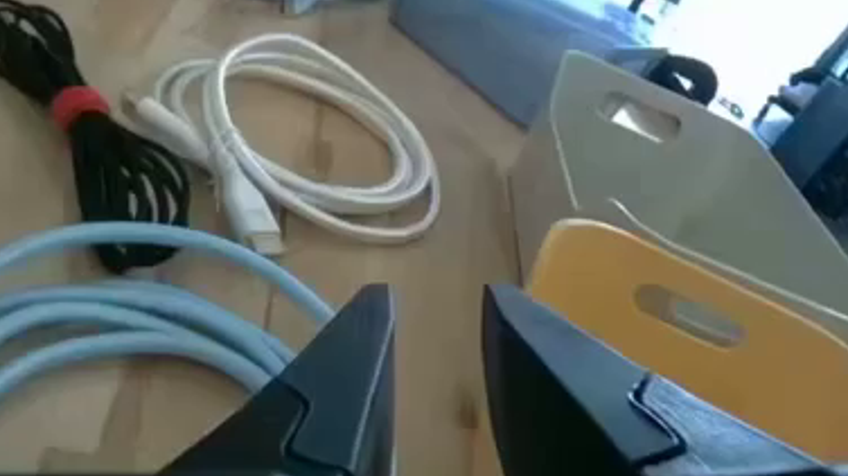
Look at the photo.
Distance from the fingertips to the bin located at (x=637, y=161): 15.4 inches.
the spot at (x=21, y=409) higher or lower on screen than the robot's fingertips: Lower.
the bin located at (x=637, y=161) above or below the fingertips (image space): Above.
